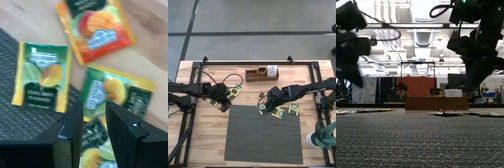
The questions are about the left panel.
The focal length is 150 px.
- Give me the range from the camera to the yellow-green tea sachet at (116, 95). Report lengths in inches. Format: JSON
- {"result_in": 6.5}
- which way to nudge the arm for the yellow-green tea sachet at (116, 95), left or right
Format: JSON
- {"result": "right"}
